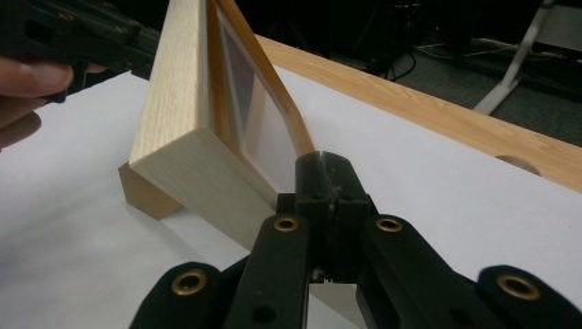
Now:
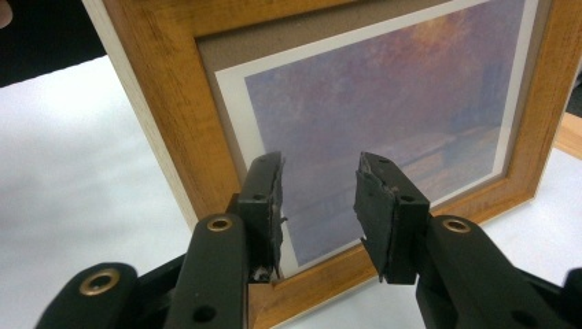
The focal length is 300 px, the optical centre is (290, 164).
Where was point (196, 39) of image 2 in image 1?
moved
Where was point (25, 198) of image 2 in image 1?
out of view
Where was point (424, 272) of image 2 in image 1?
on the gripper
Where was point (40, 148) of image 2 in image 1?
out of view
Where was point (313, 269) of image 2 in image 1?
hidden
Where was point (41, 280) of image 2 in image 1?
out of view
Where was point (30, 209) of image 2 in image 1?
out of view
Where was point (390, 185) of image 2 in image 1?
on the gripper
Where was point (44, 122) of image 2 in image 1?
out of view
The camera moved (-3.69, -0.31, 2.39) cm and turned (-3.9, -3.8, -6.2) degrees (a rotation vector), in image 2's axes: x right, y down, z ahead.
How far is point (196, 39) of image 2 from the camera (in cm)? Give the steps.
Match in image 1: it moved, so can't triangulate
Depth by eye ≈ 8.3 cm
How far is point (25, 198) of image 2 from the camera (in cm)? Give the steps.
Match in image 1: out of view, so can't triangulate
Depth by eye ≈ 27.3 cm
